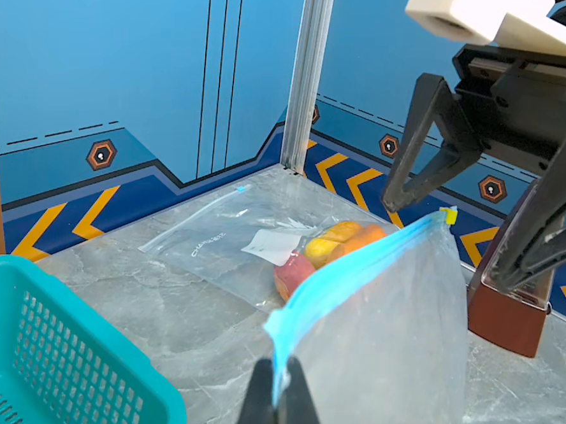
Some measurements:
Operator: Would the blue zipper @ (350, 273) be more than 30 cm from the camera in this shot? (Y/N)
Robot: N
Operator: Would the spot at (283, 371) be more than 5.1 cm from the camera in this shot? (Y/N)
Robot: Y
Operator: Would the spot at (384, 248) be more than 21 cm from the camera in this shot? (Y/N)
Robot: N
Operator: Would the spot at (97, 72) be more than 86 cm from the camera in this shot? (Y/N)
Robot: N
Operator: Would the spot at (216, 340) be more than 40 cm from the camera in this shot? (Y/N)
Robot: Y
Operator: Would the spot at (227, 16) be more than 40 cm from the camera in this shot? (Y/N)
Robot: Y
